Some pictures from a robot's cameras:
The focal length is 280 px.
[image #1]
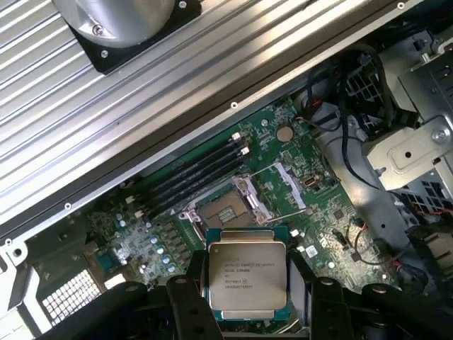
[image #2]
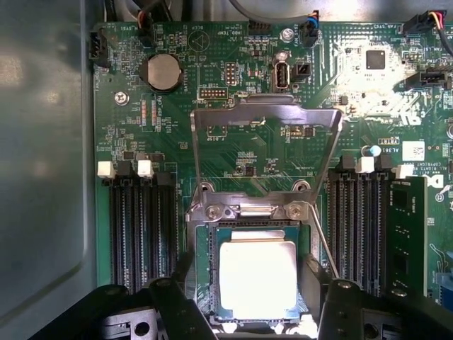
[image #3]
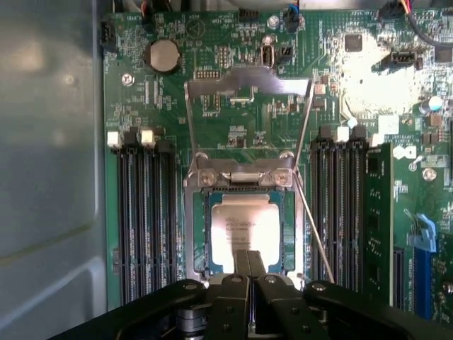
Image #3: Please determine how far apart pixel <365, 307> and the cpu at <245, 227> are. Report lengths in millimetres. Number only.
94
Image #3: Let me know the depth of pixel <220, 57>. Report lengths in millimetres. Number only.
180
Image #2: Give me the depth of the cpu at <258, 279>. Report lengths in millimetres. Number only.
153
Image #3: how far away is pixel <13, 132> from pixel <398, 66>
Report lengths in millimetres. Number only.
210
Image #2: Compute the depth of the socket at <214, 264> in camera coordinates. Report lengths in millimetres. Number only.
157
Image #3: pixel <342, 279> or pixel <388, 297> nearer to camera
pixel <388, 297>
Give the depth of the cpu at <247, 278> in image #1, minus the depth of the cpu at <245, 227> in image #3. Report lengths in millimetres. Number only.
-38
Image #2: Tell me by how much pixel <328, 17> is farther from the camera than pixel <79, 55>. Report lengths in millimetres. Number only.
24
